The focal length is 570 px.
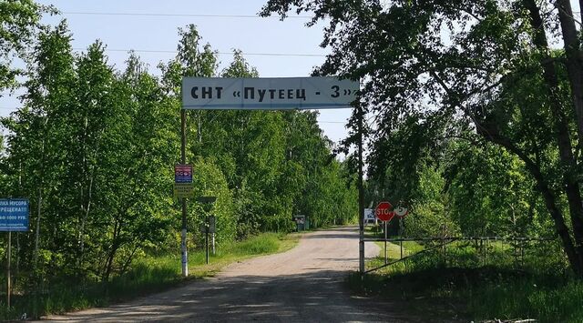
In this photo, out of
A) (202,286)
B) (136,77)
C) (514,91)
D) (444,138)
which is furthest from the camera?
(136,77)

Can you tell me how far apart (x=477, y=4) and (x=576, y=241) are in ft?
22.1

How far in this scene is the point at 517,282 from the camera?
13.9 meters

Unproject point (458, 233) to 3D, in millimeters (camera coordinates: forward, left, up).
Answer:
(32500, -9486, -4084)

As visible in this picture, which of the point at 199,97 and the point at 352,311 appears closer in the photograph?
the point at 352,311

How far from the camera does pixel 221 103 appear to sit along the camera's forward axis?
2077cm

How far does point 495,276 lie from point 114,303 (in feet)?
35.2

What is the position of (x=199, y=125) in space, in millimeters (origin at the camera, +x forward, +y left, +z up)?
(47781, 7638, 3040)

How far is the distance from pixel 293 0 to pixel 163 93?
9.77m

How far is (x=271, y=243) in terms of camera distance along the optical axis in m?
44.6

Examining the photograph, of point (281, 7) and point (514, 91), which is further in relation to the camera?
point (281, 7)

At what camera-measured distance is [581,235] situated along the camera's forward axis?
14.9 meters

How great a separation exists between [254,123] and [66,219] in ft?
101

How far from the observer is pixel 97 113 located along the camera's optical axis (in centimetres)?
2208

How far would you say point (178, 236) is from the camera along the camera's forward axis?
31.0 m

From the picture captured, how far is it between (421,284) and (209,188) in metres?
21.9

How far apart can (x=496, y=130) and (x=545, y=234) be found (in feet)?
31.9

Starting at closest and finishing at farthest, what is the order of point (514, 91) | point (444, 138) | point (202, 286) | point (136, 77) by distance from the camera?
point (514, 91)
point (444, 138)
point (202, 286)
point (136, 77)

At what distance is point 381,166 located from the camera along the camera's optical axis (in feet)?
57.8

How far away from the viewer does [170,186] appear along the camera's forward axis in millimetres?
23672

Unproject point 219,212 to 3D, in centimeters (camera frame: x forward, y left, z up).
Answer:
(3731, 472, -332)

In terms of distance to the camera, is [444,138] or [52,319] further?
[444,138]

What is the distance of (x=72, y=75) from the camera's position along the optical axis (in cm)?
2164
